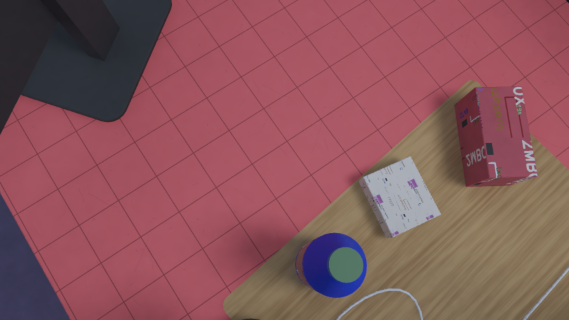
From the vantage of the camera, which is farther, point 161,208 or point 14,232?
point 14,232

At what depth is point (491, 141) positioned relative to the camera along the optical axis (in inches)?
21.38

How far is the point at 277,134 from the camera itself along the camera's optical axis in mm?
605

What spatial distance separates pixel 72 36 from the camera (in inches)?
21.96

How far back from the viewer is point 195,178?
586 millimetres

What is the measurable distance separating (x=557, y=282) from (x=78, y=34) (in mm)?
700

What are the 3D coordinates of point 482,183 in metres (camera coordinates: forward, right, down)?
(0.569, 0.262, 0.031)

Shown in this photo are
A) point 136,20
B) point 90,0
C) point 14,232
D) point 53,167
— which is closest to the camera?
point 90,0

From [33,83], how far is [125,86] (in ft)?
0.416

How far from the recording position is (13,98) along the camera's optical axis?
0.492 metres

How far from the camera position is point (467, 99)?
58.4cm

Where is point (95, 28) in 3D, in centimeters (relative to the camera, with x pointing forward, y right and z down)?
(56.2, -24.8, -17.2)

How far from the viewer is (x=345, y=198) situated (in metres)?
0.586

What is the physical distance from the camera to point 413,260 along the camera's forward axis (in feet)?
1.868

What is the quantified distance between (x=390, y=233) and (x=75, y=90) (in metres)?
0.470

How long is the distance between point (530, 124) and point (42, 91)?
0.696m

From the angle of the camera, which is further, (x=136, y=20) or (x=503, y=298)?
(x=136, y=20)
